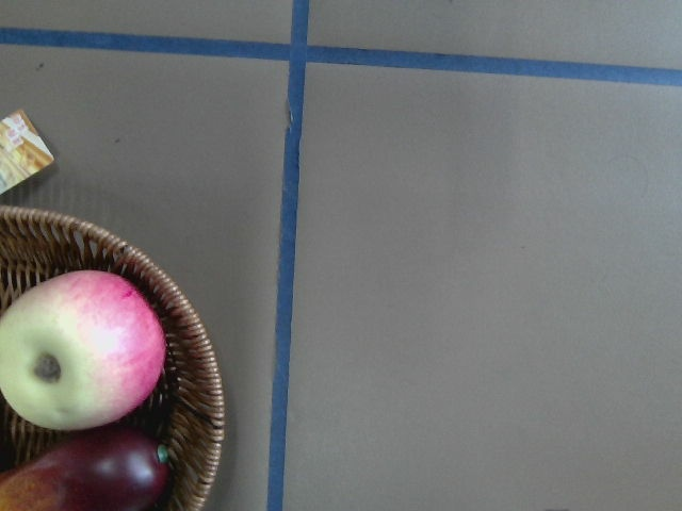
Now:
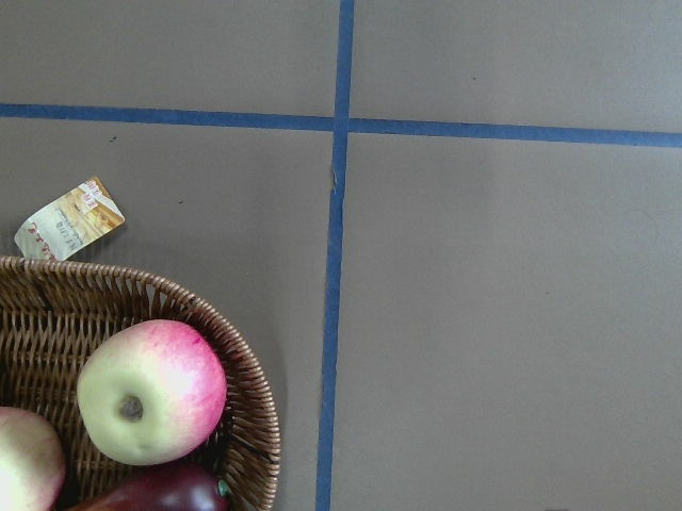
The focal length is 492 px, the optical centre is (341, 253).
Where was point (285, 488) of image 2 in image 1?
[236, 455]
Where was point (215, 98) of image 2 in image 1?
[154, 20]
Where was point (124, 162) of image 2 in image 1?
[52, 94]
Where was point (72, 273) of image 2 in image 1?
out of view
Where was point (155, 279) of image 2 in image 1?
[80, 225]
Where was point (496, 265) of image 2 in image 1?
[468, 215]
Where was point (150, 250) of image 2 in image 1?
[84, 195]
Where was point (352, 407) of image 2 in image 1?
[309, 367]
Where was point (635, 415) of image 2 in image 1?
[613, 378]
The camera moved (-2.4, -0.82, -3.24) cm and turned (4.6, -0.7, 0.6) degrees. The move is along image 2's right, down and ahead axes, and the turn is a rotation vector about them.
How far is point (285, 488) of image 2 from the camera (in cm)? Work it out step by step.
Same point in image 1: (236, 455)
Lens distortion: small
Without the rotation = (236, 455) rotated by (-4.6, 0.7, -0.6) degrees = (241, 503)
Disparity in x = 241 - 285 = -44 px
Pixels from centre = 241 - 341 = -100 px
Depth = (focal length * move right - pixels from centre * move ahead) / disparity = (492 * (-2.4) - (-100) * (-3.24)) / (-44) = (-1180.8 - 324) / (-44) = -1504.8 / (-44) = 34.2 cm
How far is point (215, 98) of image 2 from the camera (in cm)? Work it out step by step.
Same point in image 1: (154, 20)
Lens distortion: small
Without the rotation = (154, 20) rotated by (-4.6, 0.7, -0.6) degrees = (165, 69)
Disparity in x = 165 - 215 = -50 px
Pixels from centre = 165 - 341 = -176 px
Depth = (focal length * move right - pixels from centre * move ahead) / disparity = (492 * (-2.4) - (-176) * (-3.24)) / (-50) = (-1180.8 - 570.24) / (-50) = -1751.04 / (-50) = 35.0 cm
